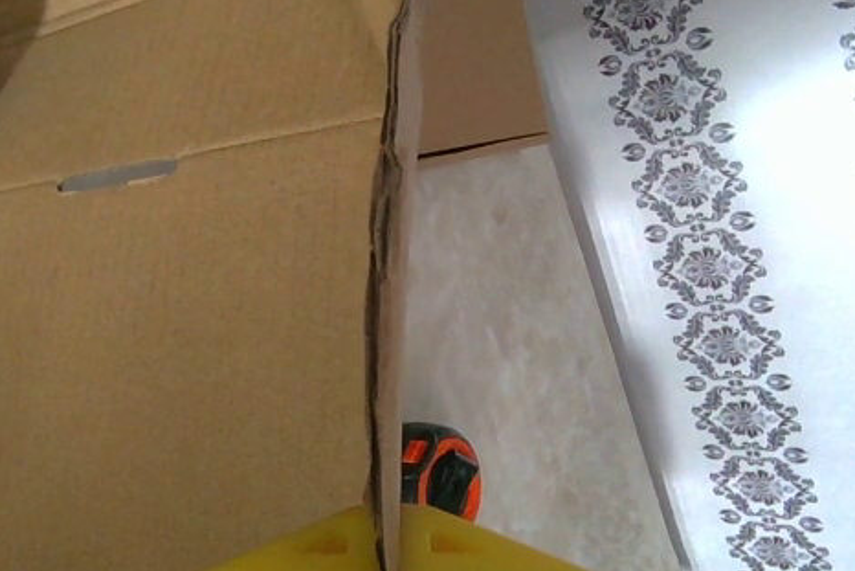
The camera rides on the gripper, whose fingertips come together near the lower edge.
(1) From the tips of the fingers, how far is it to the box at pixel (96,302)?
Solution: 0.092 m
